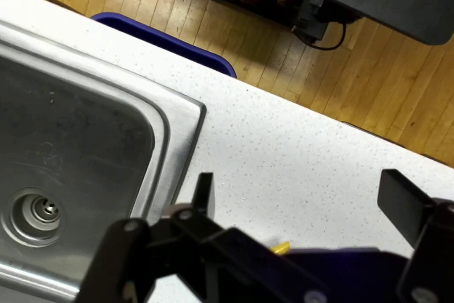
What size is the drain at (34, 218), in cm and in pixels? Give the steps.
Real span: about 9.9 cm
Edges: (10, 204), (60, 233)
Span in pixels = sqrt((60 - 10)^2 + (233 - 204)^2) = 58 px
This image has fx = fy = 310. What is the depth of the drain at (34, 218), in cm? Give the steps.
Depth = focal length * real span / span in pixels = 310 * 9.9 / 58 = 52.9 cm
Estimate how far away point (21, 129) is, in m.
0.508
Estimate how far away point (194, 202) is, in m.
0.127
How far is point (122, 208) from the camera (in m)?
0.543
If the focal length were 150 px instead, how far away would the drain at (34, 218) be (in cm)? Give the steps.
Depth = focal length * real span / span in pixels = 150 * 9.9 / 58 = 25.6 cm
